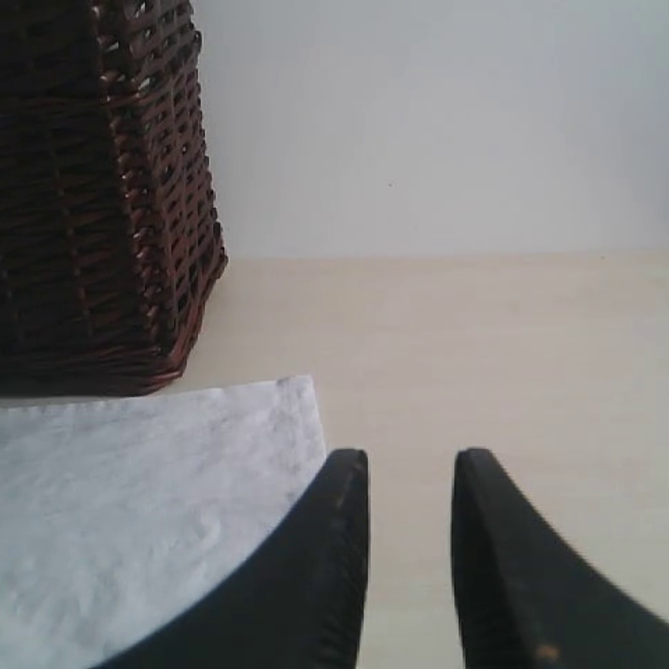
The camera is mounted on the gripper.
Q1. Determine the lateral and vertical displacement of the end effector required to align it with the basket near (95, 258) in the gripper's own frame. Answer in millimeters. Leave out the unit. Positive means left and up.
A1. [188, -49]

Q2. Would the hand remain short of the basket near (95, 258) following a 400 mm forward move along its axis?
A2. No

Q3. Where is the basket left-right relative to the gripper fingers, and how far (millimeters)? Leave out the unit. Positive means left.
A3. 188

